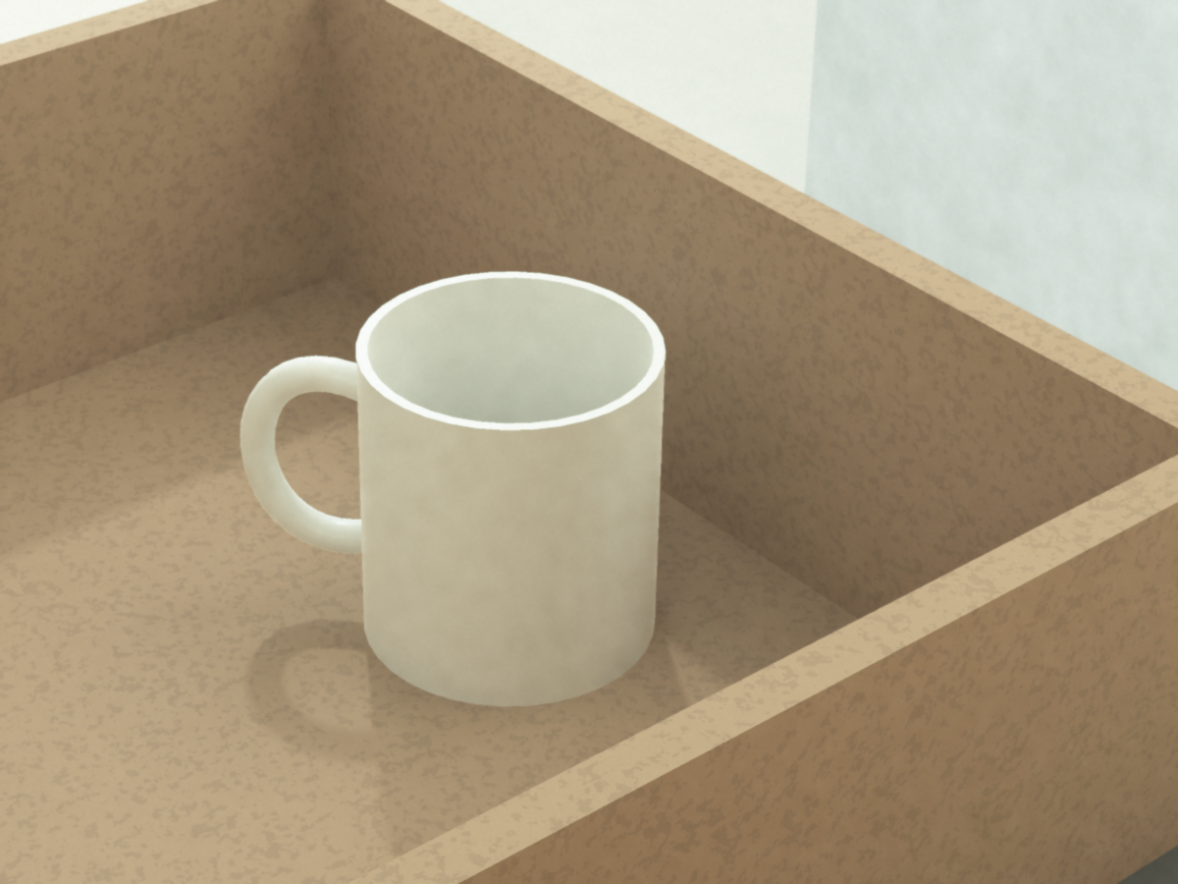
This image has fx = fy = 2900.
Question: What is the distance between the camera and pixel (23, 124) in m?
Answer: Depth: 0.908 m.

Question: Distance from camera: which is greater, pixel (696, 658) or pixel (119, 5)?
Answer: It would be pixel (119, 5).

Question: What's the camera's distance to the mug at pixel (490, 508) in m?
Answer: It's roughly 0.782 m from the lens.

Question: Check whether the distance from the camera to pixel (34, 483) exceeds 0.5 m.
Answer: yes

